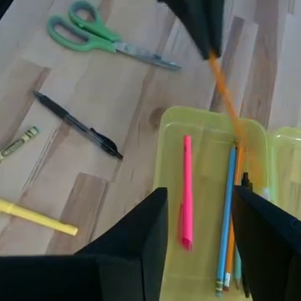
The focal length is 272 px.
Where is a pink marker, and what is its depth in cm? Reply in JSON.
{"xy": [186, 188], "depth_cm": 32.1}
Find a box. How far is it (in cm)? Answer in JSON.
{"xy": [205, 155], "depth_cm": 35.2}
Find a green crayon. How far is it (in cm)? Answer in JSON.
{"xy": [3, 155], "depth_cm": 30.9}
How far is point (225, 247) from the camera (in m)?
0.31
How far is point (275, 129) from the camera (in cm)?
38.3
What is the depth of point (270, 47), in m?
0.43
